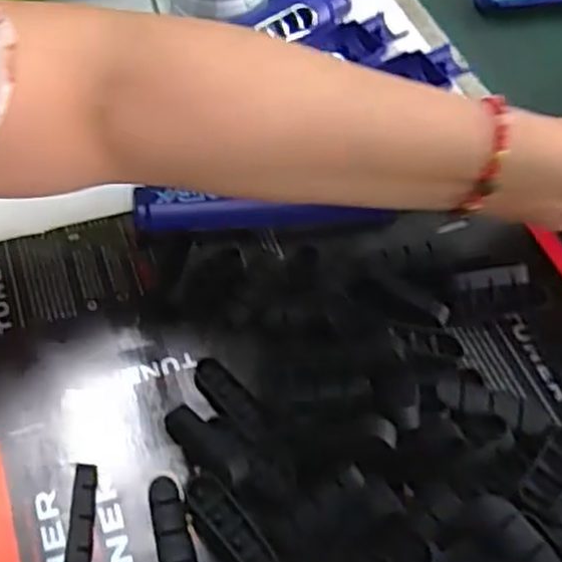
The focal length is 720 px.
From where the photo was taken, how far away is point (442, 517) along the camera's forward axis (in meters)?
0.344

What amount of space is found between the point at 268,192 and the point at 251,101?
0.051 m

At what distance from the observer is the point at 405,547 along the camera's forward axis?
0.329 m

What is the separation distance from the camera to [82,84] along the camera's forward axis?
28.5 cm

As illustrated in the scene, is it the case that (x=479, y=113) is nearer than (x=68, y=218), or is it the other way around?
(x=479, y=113)

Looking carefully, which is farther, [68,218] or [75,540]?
[68,218]

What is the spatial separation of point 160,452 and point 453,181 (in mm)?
187

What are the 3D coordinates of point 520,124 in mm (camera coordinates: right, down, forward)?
(99, -68, 330)

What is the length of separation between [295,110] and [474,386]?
0.165 m

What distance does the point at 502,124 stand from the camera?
327 millimetres

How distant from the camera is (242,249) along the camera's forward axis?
42.8 cm

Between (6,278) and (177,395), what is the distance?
0.114 metres

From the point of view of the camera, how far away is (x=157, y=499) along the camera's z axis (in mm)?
350

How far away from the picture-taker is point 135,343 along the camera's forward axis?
0.391 m

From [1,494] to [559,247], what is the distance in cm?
32.2

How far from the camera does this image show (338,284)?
1.306 feet

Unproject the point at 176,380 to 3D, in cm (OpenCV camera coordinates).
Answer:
(-5.5, 5.0, 38.7)

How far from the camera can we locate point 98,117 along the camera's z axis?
295 millimetres

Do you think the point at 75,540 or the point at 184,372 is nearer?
the point at 75,540

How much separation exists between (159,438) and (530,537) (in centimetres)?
15.9

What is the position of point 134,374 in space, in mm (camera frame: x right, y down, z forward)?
(-76, 48, 384)
